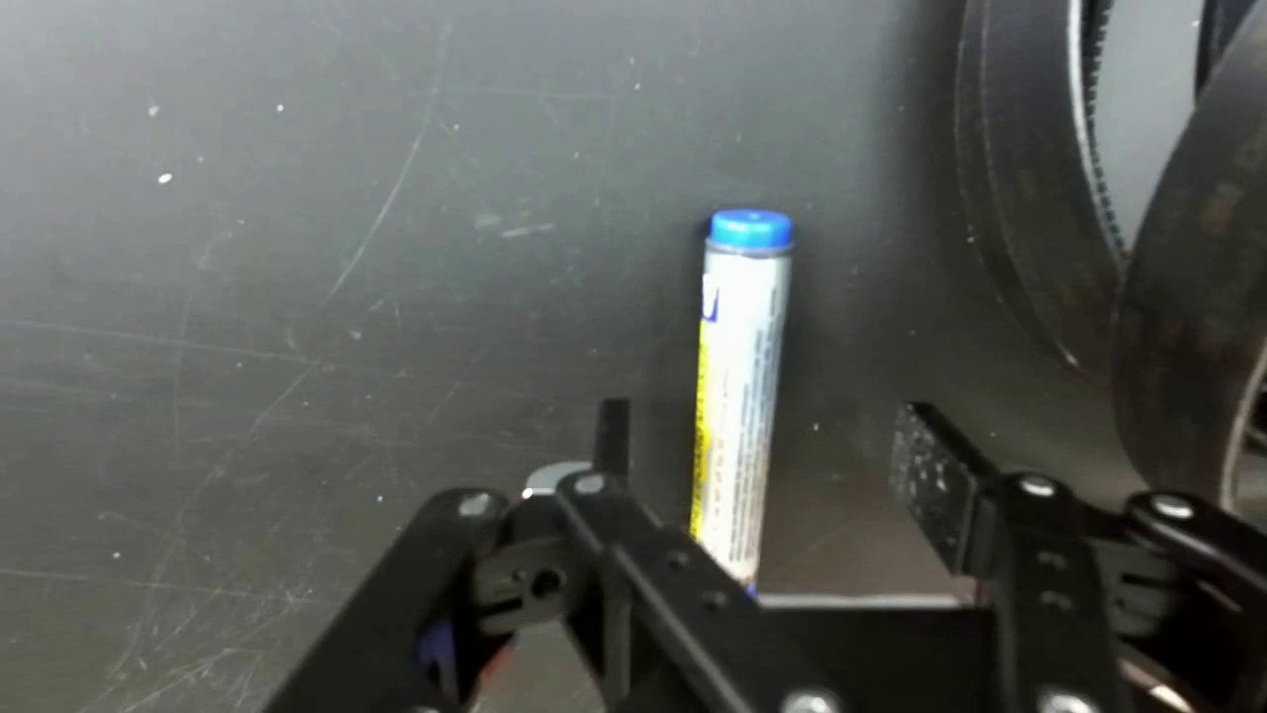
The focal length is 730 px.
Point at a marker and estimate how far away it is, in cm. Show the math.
Location: (742, 376)
Opposite edges: (697, 394), (775, 401)
Size in pixels = √((775 - 697)² + (401 - 394)²) = 78 px
Physical size ≈ 1.9 cm
Distance = focal length × physical size / size in pixels = 730 × 1.9 / 78 = 17.8 cm
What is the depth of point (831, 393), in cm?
18.5
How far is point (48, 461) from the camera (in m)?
0.168
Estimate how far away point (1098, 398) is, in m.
0.194
